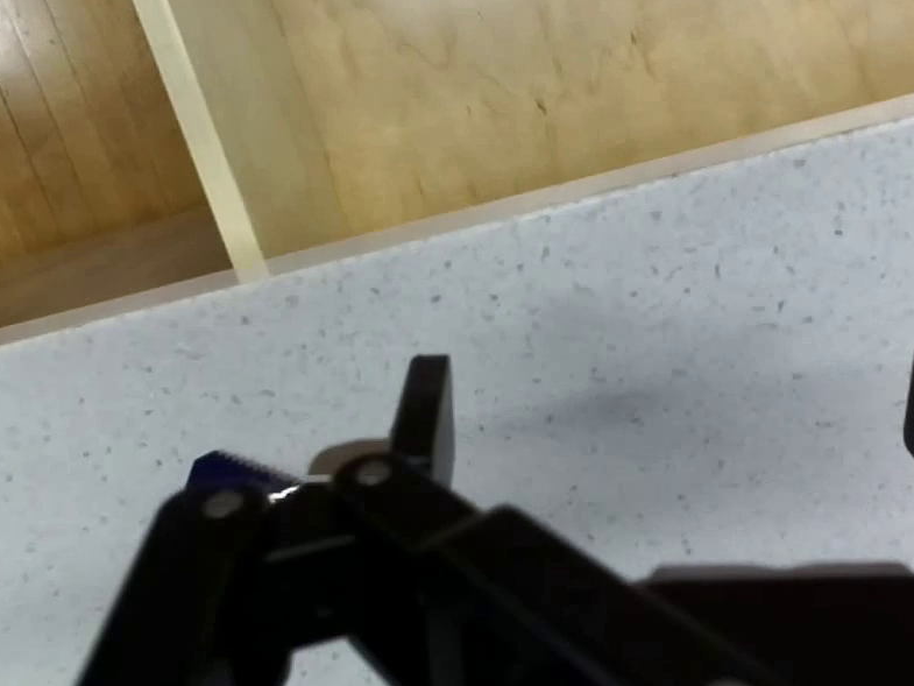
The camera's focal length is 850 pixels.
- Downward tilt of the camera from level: 66°
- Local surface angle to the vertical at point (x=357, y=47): 89°
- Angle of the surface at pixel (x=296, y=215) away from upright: 1°
